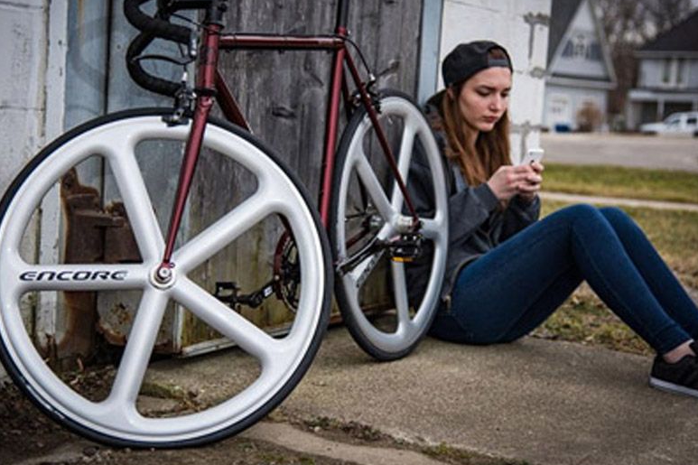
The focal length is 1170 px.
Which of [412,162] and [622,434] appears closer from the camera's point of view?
[622,434]

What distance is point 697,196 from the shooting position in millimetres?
13344

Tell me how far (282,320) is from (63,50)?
47.1 inches

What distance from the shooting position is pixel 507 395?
3280 mm

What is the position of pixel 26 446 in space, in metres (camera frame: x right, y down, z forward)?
(-0.74, 0.49, 2.66)

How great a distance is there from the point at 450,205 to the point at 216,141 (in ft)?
4.47

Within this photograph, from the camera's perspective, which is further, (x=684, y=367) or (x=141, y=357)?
(x=684, y=367)

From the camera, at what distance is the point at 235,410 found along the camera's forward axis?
2.58 meters

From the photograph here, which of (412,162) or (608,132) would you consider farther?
(608,132)

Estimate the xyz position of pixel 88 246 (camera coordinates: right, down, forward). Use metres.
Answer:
(-0.72, 0.04, 3.19)

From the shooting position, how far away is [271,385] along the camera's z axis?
103 inches

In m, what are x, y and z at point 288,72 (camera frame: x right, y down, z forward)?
(-0.19, -0.50, 3.64)

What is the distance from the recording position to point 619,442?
2.90 meters

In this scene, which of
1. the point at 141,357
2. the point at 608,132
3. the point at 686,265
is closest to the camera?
the point at 141,357

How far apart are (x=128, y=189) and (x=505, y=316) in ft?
5.13

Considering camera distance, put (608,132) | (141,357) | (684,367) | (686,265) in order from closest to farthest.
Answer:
(141,357) → (684,367) → (686,265) → (608,132)

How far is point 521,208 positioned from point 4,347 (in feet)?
6.72

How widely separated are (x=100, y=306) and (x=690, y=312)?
5.65 feet

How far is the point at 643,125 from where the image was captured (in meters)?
66.6

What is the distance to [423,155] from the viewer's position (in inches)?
151

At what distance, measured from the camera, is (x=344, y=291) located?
3.30 m

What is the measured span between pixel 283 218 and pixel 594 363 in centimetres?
148

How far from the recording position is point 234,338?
2.65 meters
